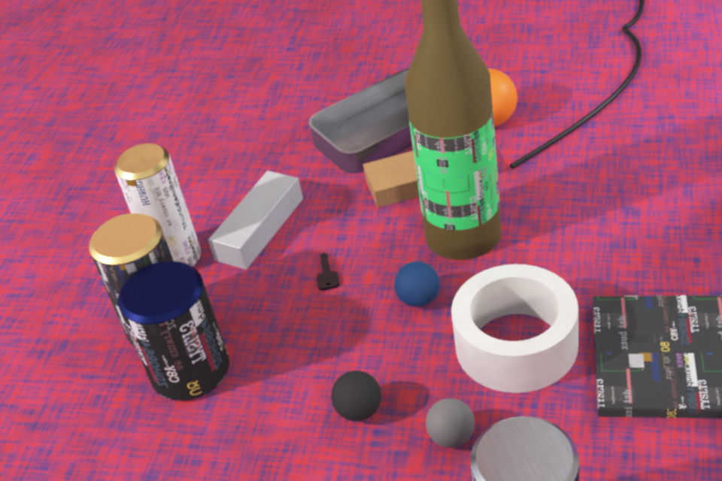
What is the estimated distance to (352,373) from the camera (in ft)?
2.94

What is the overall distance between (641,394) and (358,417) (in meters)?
0.23

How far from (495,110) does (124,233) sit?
1.406 ft

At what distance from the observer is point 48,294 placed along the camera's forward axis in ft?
3.56

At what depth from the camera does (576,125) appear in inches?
45.61

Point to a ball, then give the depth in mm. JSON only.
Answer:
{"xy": [450, 423], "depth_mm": 852}

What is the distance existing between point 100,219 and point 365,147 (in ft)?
0.98

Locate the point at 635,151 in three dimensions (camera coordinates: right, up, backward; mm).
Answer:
(288, 94, -1121)

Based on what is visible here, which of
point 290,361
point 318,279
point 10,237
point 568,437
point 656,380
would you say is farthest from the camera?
point 10,237

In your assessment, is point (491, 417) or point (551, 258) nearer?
point (491, 417)

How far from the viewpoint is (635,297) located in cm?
95.6

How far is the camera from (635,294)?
3.192 feet

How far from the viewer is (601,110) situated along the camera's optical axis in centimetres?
117.7

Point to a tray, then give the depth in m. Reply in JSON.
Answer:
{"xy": [365, 125], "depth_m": 1.216}

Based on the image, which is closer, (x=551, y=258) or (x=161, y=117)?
(x=551, y=258)

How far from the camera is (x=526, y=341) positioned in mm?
887

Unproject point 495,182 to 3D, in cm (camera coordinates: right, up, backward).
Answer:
(12.7, 5.5, -100.3)

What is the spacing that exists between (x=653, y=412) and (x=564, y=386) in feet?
0.26

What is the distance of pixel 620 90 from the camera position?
1195mm
